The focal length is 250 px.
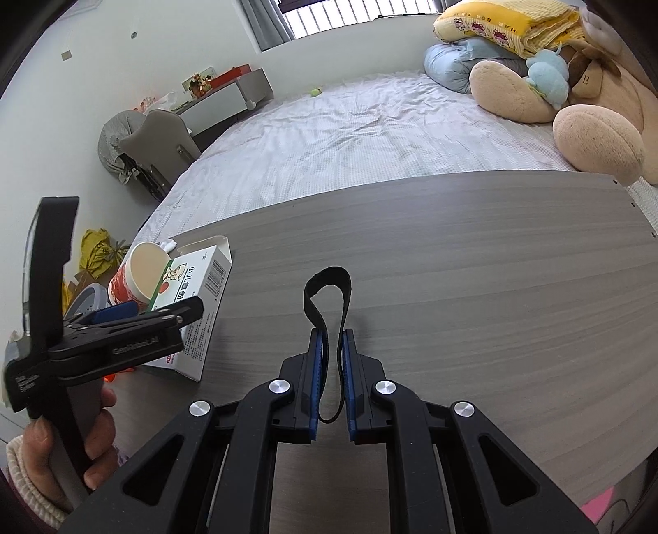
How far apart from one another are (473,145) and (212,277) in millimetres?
549

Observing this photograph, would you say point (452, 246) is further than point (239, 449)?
Yes

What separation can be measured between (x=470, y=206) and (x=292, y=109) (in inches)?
44.26

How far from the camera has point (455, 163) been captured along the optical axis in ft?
1.302

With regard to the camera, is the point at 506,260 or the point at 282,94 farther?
the point at 282,94

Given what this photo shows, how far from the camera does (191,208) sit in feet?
2.025

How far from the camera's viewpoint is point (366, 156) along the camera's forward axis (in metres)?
0.490

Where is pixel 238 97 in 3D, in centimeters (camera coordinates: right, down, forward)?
(-48.9, -97.6, 102.7)

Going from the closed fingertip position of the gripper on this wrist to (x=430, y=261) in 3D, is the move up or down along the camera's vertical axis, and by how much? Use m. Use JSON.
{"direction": "up", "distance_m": 0.051}

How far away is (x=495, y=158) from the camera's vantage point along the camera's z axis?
381 millimetres

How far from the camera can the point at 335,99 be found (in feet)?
2.977

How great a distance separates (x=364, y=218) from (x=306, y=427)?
0.640 ft

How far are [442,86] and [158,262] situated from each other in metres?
1.184

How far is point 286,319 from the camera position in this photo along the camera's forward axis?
187 millimetres

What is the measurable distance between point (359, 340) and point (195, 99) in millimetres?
1931

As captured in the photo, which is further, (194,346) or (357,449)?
(194,346)

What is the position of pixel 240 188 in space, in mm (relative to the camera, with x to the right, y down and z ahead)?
(-224, -230, 576)

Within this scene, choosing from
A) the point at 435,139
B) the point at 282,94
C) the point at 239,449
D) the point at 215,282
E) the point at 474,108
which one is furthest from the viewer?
the point at 282,94

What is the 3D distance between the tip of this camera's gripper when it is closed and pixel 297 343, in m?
0.051

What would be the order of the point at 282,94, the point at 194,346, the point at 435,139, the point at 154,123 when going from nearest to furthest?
the point at 194,346 < the point at 435,139 < the point at 154,123 < the point at 282,94

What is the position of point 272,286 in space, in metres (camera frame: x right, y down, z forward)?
(-0.049, 0.005, 0.213)

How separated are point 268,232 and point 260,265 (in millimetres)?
46

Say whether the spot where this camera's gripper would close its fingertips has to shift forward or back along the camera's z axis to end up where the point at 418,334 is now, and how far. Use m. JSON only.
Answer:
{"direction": "forward", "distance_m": 0.021}

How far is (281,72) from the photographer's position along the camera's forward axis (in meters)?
1.205

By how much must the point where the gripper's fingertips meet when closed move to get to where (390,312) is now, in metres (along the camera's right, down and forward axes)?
(0.040, -0.015, 0.036)

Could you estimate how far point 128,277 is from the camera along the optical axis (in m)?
0.205

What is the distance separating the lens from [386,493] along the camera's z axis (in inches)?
3.85
